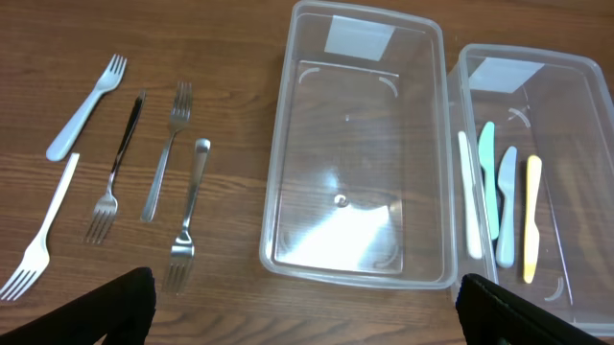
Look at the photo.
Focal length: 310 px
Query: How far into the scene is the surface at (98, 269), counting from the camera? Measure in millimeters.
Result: 340 millimeters or so.
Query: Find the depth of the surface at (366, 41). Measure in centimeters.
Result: 41.6 centimeters or so.
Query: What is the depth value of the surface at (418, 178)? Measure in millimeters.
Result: About 420 millimeters from the camera.
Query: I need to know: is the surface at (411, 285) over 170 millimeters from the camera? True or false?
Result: True.
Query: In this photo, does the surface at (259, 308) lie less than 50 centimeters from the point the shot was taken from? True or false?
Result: True.
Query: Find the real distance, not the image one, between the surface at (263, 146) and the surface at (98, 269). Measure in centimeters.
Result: Looks like 23.4 centimeters.
